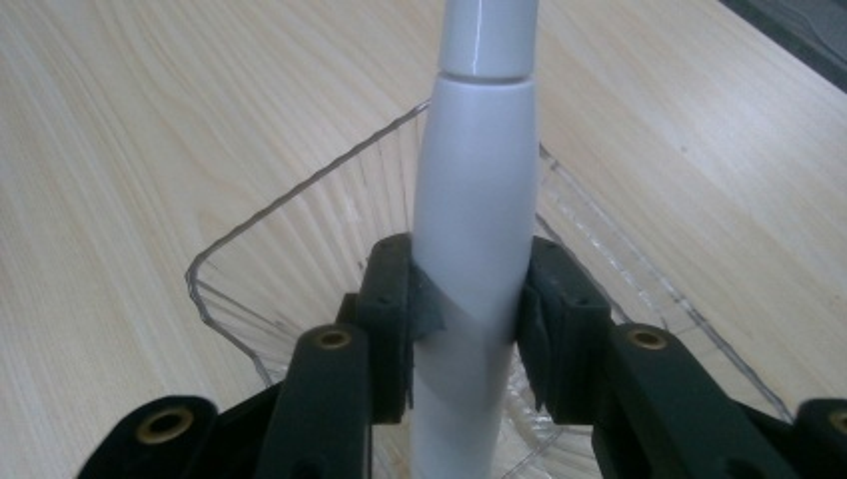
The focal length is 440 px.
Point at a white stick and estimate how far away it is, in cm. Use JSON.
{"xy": [478, 176], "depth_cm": 7.7}
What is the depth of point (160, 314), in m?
0.209
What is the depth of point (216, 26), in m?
0.277
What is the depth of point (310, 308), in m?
0.210
